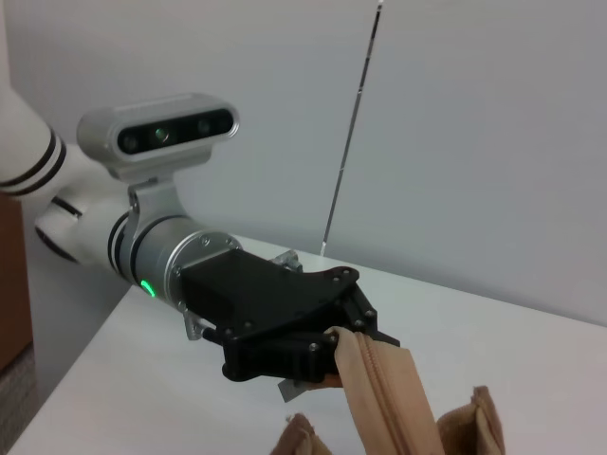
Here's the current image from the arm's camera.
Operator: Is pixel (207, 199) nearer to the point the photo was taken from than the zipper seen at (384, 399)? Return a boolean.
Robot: false
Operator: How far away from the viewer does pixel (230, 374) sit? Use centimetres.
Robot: 27 cm
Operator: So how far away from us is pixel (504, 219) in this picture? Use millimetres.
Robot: 707 mm
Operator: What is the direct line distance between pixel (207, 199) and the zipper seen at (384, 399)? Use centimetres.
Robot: 56 cm
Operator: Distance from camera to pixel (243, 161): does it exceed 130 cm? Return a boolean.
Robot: false
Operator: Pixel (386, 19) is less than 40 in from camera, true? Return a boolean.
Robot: true
